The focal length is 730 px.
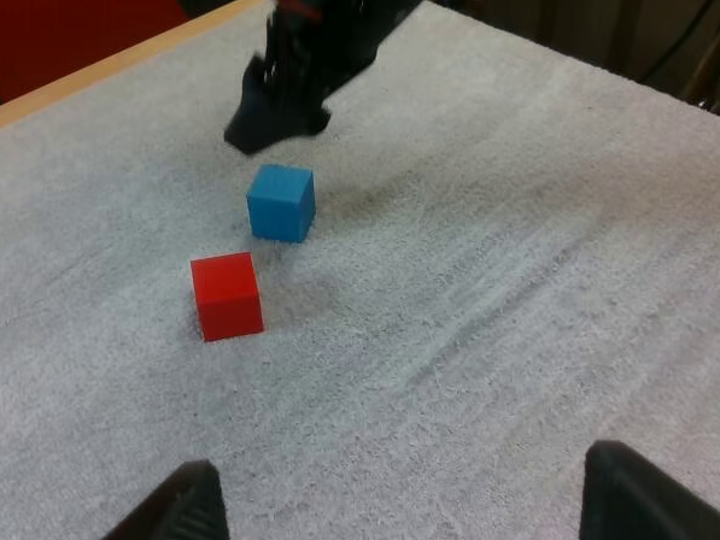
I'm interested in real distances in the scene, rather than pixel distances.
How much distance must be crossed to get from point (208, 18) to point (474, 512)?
24.13 inches

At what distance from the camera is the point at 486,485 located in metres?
0.407

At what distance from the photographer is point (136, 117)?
26.30 inches

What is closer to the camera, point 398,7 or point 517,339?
point 398,7

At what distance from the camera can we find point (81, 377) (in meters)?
0.463

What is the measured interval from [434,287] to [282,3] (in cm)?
21.4

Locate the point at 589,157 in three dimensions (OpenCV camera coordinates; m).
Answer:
(0.191, -0.094, 0.616)

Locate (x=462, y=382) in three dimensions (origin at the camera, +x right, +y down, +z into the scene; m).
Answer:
(0.064, 0.070, 0.456)

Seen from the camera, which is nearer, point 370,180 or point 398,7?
point 398,7

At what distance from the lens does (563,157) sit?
2.022ft

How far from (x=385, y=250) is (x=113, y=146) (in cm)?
26.5

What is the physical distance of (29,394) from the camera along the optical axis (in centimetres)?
45.5

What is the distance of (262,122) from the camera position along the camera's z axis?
1.434 ft

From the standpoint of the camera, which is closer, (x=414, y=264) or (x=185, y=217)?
(x=414, y=264)

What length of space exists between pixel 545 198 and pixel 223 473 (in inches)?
12.82

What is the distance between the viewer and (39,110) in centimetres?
67.9

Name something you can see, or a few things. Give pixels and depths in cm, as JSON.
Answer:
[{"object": "red cube", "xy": [227, 295], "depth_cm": 46.0}]

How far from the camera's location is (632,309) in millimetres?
497
